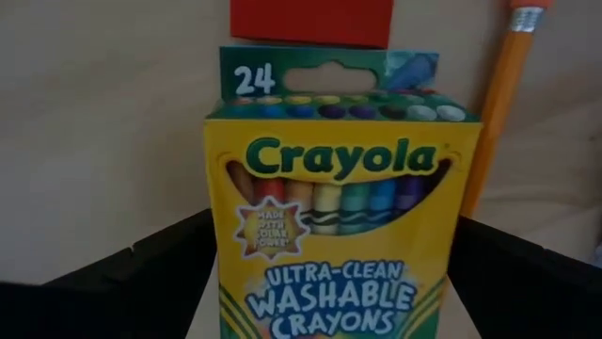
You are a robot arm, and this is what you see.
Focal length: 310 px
(1) Quick one: in the hand's frame, is the orange pencil near 513,53 up or down from the tool line, and how far? No need to be exact.
Solution: 0.06 m up
(2) Quick one: in the hand's frame, is the yellow-green crayon box near 337,168 up or down from the tool line, and how far? No need to be exact.
Solution: 0.03 m up
(3) What lateral offset do the fingertips have to make up to be aligned with the orange pencil near 513,53? No need to be exact.
Solution: 0.06 m right
